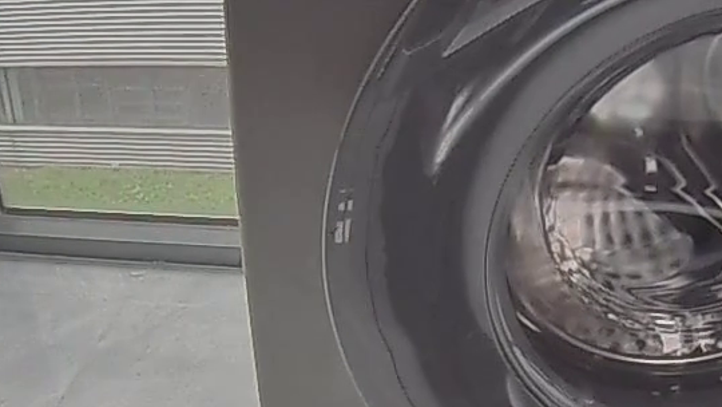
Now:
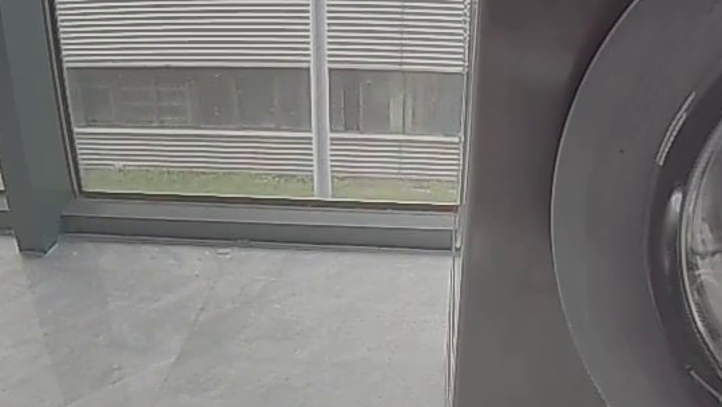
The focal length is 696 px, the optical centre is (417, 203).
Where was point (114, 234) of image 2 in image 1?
[30, 253]
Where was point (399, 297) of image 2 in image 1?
hidden
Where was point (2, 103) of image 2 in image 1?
out of view
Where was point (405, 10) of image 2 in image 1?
hidden
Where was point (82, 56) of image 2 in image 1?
out of view
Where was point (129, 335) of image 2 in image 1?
[24, 363]
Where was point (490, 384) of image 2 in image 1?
out of view
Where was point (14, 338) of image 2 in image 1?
out of view
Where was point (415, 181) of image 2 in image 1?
hidden
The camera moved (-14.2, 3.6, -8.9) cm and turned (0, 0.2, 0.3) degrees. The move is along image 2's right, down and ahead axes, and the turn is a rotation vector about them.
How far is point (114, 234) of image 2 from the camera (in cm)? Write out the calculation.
In image 1: (30, 253)
Lens distortion: too large to triangulate
Depth: about 132.9 cm
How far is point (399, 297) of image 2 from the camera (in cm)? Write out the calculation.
In image 1: hidden, so can't triangulate
Depth: about 117.5 cm
